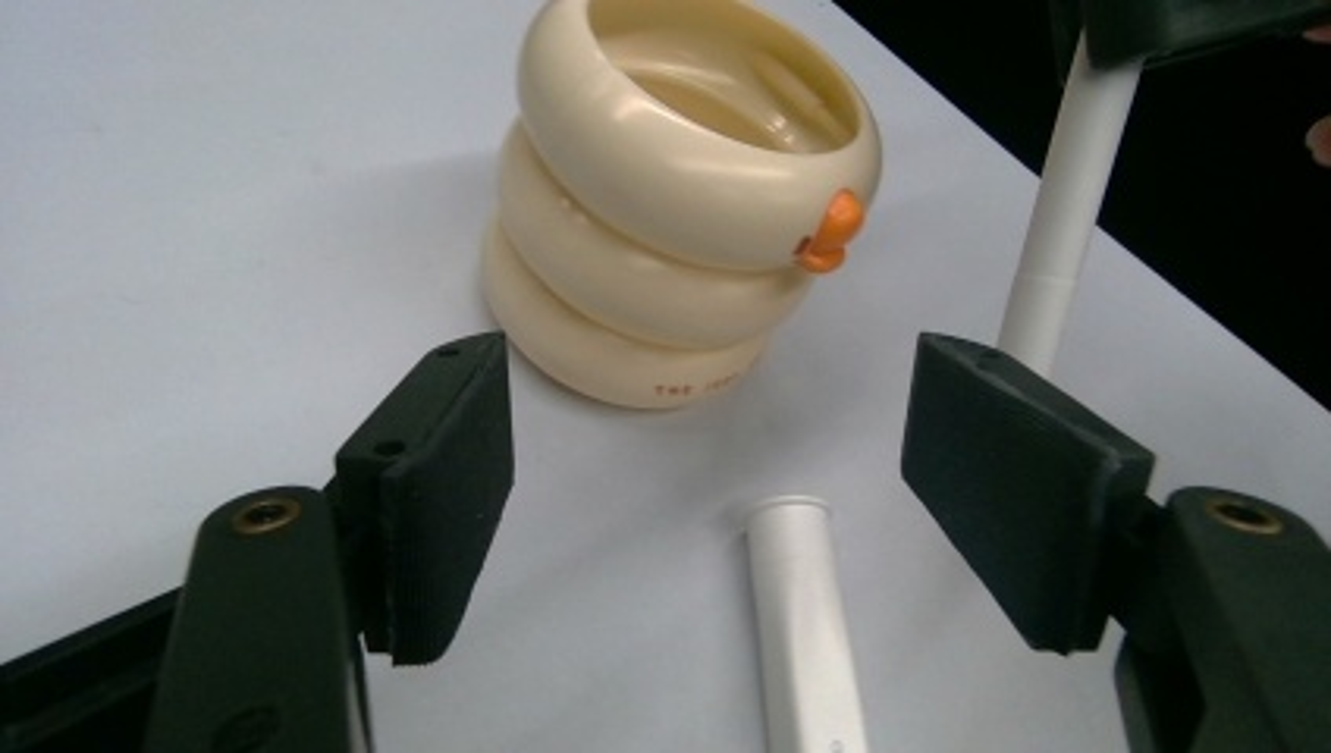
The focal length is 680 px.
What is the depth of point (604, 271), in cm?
17.5
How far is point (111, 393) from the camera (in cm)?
17.1
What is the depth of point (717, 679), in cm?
18.3
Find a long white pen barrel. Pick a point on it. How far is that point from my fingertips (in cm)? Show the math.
Where the fingertips would meet: at (726, 388), depth ≈ 11.2 cm
Long white pen barrel: at (811, 688), depth ≈ 16.8 cm
Ahead = object depth - fingertip depth = 16.8 - 11.2 = 5.6 cm
Right of the fingertips ≈ 2.6 cm
Down from the fingertips ≈ 7.5 cm
Straight-line distance = sqrt(ahead^2 + right^2 + down^2) = sqrt(5.6^2 + 2.6^2 + 7.5^2) = 9.7 cm
